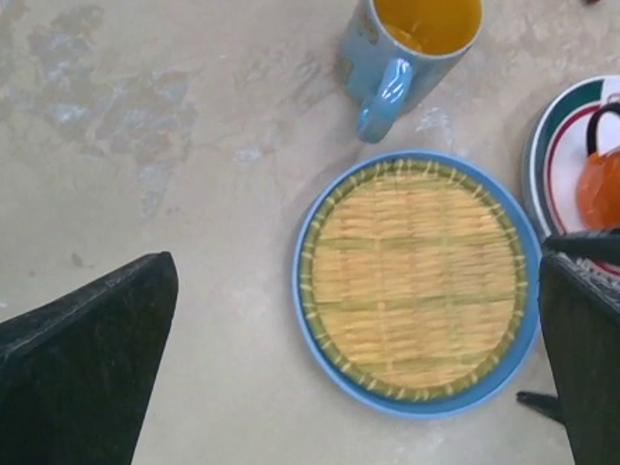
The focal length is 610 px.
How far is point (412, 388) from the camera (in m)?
0.43
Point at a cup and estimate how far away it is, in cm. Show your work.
Pixel: (419, 10)
Opposite edges: (360, 3), (440, 80)
Size in pixels = √((440 − 360)² + (80 − 3)²) = 111 px
Physical size ≈ 7.7 cm
Depth = focal length × physical size / size in pixels = 610 × 7.7 / 111 = 42.3 cm
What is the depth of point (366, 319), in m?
0.44
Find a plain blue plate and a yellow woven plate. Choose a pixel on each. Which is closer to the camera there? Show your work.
Plain blue plate: pixel (408, 409), depth ≈ 42.6 cm
Yellow woven plate: pixel (412, 262), depth ≈ 46.9 cm
Compare the depths: 42.6 < 46.9
Closer to the camera: plain blue plate
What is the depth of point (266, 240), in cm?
45.6
